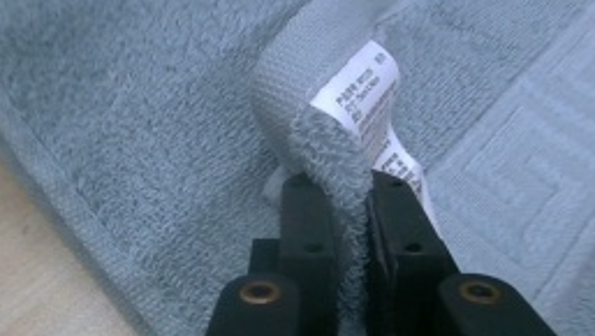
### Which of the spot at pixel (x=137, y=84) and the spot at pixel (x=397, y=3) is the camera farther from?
the spot at pixel (x=397, y=3)

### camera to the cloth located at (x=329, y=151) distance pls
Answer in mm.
approximately 99 mm

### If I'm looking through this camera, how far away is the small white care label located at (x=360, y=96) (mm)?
approximately 109 mm

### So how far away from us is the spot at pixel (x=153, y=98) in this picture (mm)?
approximately 121 mm

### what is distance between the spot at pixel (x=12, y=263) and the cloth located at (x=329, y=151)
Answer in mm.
approximately 75 mm

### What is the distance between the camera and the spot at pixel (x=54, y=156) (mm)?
approximately 102 mm

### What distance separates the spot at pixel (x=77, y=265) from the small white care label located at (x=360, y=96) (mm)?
approximately 66 mm

